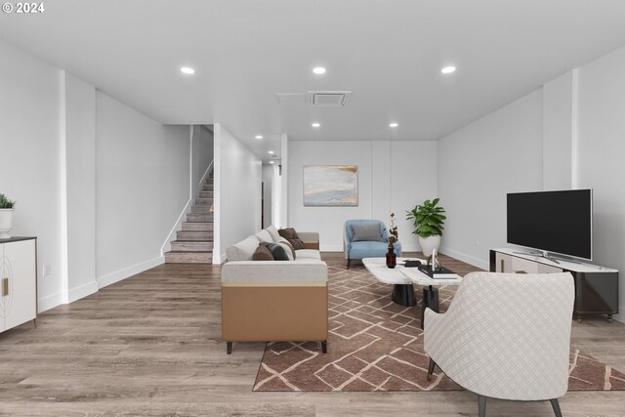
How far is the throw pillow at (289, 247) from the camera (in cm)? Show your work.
Edge pixels: (279, 236), (296, 257)
Actual size ≈ 37.1 cm
Apparent size = √((296 - 279)² + (257 - 236)²) = 27 px
Focal length ≈ 330 px
Depth = focal length × actual size / apparent size = 330 × 37.1 / 27 = 453.4 cm
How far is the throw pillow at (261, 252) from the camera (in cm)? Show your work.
Edge pixels: (252, 256), (273, 256)
Actual size ≈ 18.8 cm
Apparent size = 273 - 252 = 21 px
Depth = focal length × actual size / apparent size = 330 × 18.8 / 21 = 295.4 cm
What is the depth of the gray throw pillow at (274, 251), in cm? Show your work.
Edge pixels: (259, 243), (289, 260)
Actual size ≈ 32.3 cm
Apparent size = √((289 - 259)² + (260 - 243)²) = 34 px
Depth = focal length × actual size / apparent size = 330 × 32.3 / 34 = 313.5 cm
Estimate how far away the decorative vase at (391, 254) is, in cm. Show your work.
Edge pixels: (391, 243), (391, 268)
Actual size ≈ 30.1 cm
Apparent size = 268 - 243 = 25 px
Depth = focal length × actual size / apparent size = 330 × 30.1 / 25 = 397.3 cm
